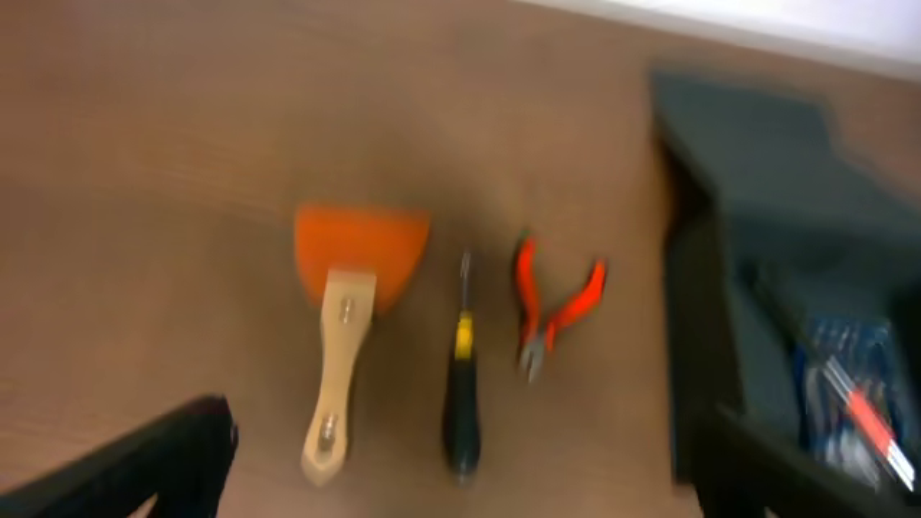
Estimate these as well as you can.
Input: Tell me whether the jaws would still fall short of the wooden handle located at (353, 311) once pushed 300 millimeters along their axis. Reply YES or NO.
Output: NO
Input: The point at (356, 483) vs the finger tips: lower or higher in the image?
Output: lower
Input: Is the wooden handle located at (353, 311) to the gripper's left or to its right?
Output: left
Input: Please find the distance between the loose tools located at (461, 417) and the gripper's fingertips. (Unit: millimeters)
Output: 210 millimeters
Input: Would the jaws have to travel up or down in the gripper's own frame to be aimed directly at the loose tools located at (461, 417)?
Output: down
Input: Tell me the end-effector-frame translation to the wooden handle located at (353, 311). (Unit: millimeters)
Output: left 76 millimeters, then down 100 millimeters, then forward 201 millimeters
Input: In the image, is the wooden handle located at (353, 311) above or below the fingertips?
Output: above
